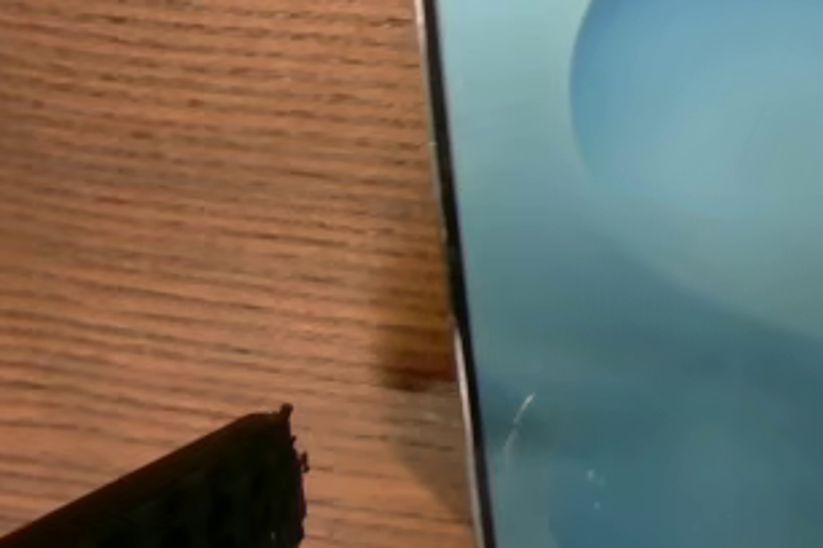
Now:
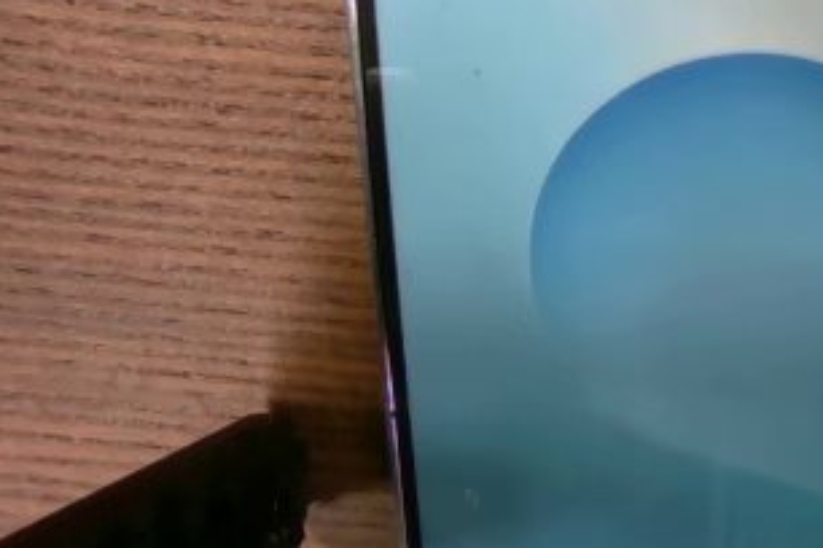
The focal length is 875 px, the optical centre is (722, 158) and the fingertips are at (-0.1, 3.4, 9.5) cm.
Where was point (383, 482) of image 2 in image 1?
[453, 365]
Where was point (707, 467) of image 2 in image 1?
[747, 329]
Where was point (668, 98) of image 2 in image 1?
out of view
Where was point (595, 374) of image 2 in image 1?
[639, 225]
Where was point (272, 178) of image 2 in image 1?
[344, 42]
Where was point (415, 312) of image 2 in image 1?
[470, 170]
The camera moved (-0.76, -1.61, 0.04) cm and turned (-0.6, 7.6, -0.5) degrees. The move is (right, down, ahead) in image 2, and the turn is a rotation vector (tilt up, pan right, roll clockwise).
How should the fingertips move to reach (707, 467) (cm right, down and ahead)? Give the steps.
In image 1: (747, 329)
Lens distortion: small
Corrected for the turn = (747, 329) rotated by (0.6, -7.6, 0.5) degrees = (629, 320)
Disparity in y = 320 - 467 = -147 px
Pixels from centre = 320 - 158 = 162 px
Depth = (focal length × move down - pixels from centre × move ahead) / disparity = (875 × (-1.61) - 162 × 0.04) / (-147) = (-1408.75 - 6.48) / (-147) = -1415.23 / (-147) = 9.6 cm
Right of the camera = (x - centre x) × depth / focal length = (707 - 722) × 9.6 / 875 = -0.2 cm
Down from the camera = (y - centre y) × depth / focal length = (467 - 158) × 9.6 / 875 = 3.4 cm
Offset = (right, down, depth) - fingertips = (-0.2, 3.4, 9.6) - (-0.1, 3.4, 9.5) = (-0.1, 0.0, 0.1) cm
Would closing now pinch that exact spot? yes
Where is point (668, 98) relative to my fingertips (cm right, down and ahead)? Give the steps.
In image 1: out of view, so can't triangulate
Estimated depth ≈ 8.2 cm
Right of the camera = (x - centre x) × depth / focal length = (668 - 722) × 8.2 / 875 = -0.5 cm
Down from the camera = (y - centre y) × depth / focal length = (98 - 158) × 8.2 / 875 = -0.6 cm
Offset = (right, down, depth) - fingertips = (-0.5, -0.6, 8.2) - (-0.1, 3.4, 9.5) = (-0.4, -4.0, -1.3) cm
Would closing now pinch that exact spot? no
